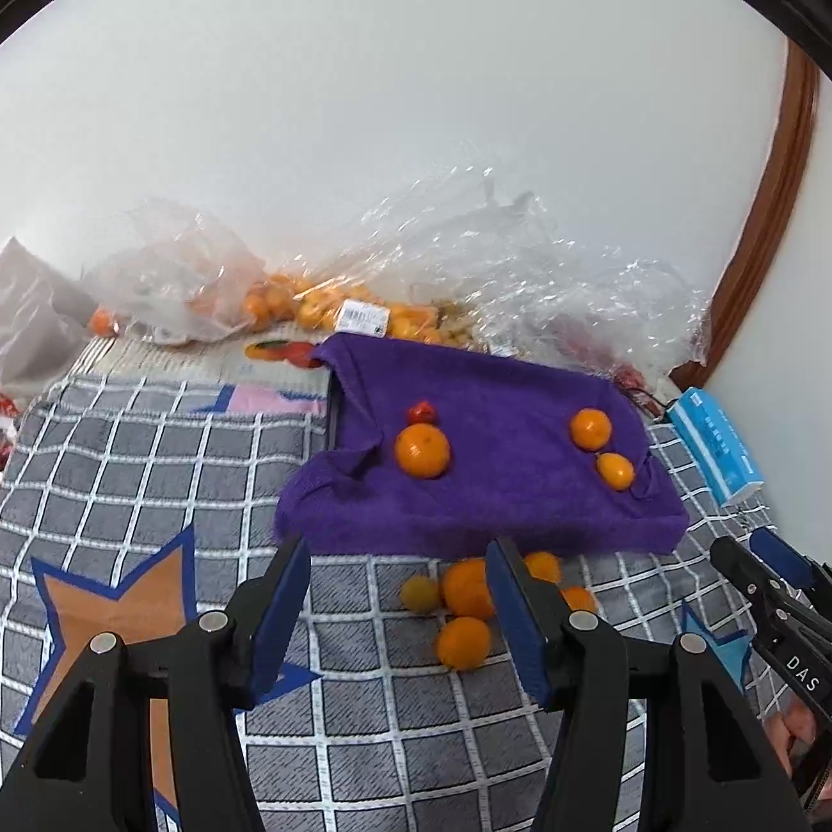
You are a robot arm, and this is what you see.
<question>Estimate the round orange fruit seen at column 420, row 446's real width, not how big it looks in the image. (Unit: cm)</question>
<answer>4.1 centimetres</answer>
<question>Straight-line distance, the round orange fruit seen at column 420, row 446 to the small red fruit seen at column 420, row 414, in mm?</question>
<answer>50 millimetres</answer>
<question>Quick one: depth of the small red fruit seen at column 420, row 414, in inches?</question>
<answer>12.8 inches</answer>
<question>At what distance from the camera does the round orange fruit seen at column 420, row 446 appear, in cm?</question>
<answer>28.3 centimetres</answer>
